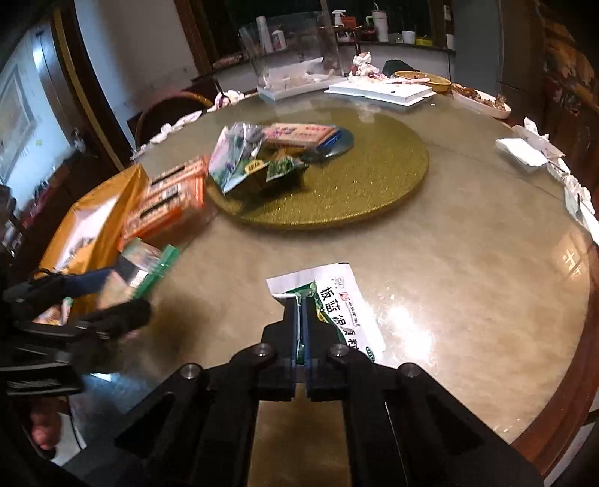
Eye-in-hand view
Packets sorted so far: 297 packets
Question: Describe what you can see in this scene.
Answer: A round table with a glittery gold disc on it holds several colorful packets, and crumpled tissues and dishes sit near its far edge. A black gripper reaches in from the bottom and is at a white and green packet. At the left there is another black gripper, close to an orange bag.

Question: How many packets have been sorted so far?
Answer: 297 packets

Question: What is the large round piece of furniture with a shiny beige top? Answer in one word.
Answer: Table

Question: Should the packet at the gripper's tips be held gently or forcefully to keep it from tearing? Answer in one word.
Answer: Gently

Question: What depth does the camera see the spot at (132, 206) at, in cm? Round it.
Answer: 27

